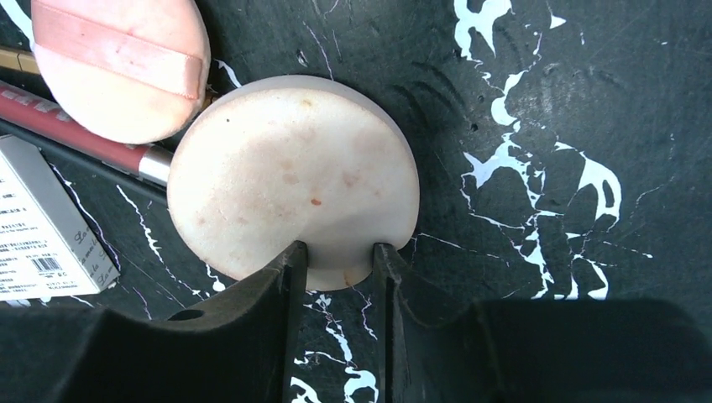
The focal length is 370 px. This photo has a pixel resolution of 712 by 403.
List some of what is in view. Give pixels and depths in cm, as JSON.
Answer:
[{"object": "larger disc", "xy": [293, 172], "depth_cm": 12.3}]

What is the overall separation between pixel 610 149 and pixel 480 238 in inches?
2.08

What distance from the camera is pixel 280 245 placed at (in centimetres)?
13.9

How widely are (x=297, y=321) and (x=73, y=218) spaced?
121mm

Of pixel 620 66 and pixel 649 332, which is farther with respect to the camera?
pixel 620 66

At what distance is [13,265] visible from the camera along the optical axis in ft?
0.578

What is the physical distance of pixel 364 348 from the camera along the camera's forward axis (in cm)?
18.6

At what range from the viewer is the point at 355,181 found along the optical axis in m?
0.125

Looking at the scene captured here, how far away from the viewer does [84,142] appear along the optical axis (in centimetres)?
13.9

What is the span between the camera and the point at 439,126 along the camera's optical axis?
0.409 ft

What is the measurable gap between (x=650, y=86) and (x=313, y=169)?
0.106 m

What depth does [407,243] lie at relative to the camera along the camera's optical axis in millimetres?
150

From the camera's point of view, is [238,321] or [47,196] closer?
[238,321]

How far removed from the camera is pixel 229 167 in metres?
0.122

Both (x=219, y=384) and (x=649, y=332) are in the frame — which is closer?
(x=649, y=332)

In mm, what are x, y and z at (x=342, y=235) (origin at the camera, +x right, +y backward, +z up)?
(-5, -137, -11)

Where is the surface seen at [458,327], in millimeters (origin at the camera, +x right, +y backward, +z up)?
(11, -41, -14)

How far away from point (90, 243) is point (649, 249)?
241 mm
